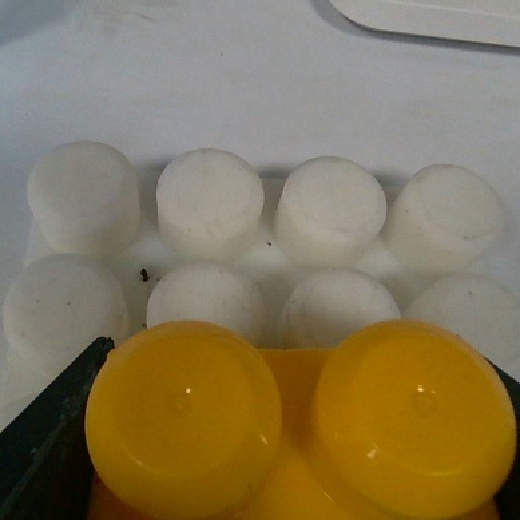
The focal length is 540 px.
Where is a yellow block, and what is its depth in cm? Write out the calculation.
Location: (374, 441)
Opposite edges: (87, 434), (513, 434)
Size in pixels = 513 − 87 = 426 px
Physical size ≈ 5.3 cm
Depth = focal length × physical size / size in pixels = 540 × 5.3 / 426 = 6.7 cm
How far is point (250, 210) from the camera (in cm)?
13.3
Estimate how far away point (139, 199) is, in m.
0.146
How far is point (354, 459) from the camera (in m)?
0.064
